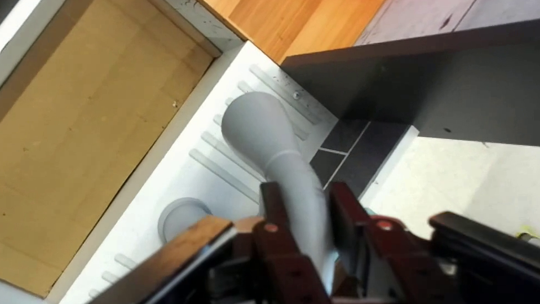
Estimate the distance from the camera to pixel column 367, row 199. Answer in inches. Answer: Along the camera's viewing axis, pixel column 367, row 199 is 11.3 inches out.
Tell me the distance from the viewpoint to pixel column 79, row 118. Answer in inches. Answer: The camera is separated from pixel column 79, row 118 by 16.0 inches.
Does the camera see pixel column 5, row 29 from a shorter distance than pixel column 346, row 198? Reply YES or NO. Answer: NO.
Is it the case that pixel column 52, row 273 lies farther from the camera than pixel column 157, row 219? Reply YES or NO. Answer: YES.
